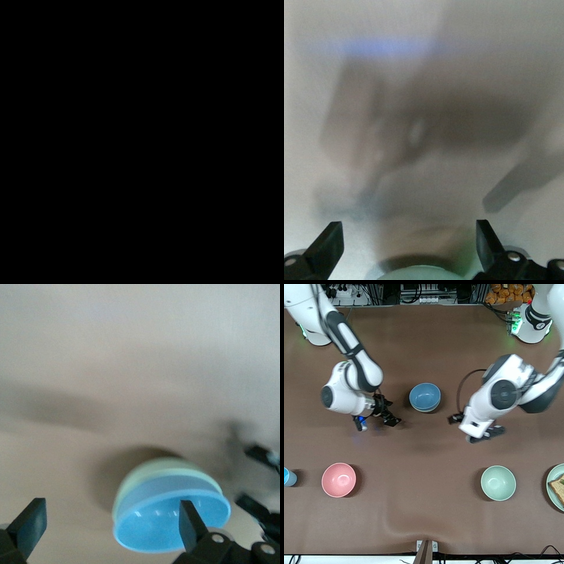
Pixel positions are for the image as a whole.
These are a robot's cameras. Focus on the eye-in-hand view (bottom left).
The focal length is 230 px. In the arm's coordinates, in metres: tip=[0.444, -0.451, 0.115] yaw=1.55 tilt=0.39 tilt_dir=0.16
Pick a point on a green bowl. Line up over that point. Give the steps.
Green bowl: pixel (155, 469)
Where the gripper would land: (110, 432)
Error right in the picture ≈ 0.049 m
Error up in the picture ≈ -0.026 m
Picture right, in the arm's axes = (cos(yaw), sin(yaw)) = (cos(1.55), sin(1.55)) = (0.021, 1.000)
Picture up, in the arm's axes = (-sin(yaw), cos(yaw)) = (-1.000, 0.021)
Move = error right × picture right + error up × picture up = 0.049 × (0.021, 1.000) + (-0.026) × (-1.000, 0.021) = (0.027, 0.048) m
New position = tip + move = (0.444, -0.451) + (0.027, 0.048) = (0.471, -0.403) m
Distance to move = √(0.027² + 0.048²) = 0.055 m
Already lined up (within 0.02 m)? 0.055 ≥ 0.02, so no
